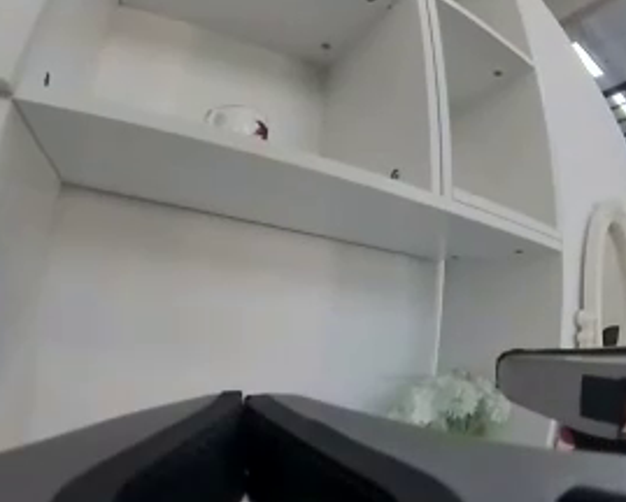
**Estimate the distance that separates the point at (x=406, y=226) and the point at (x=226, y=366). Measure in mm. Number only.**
317

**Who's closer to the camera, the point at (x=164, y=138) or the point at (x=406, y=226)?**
point at (x=164, y=138)

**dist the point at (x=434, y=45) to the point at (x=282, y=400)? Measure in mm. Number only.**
459

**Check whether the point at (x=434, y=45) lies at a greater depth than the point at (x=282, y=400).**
yes

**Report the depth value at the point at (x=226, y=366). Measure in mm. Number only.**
488

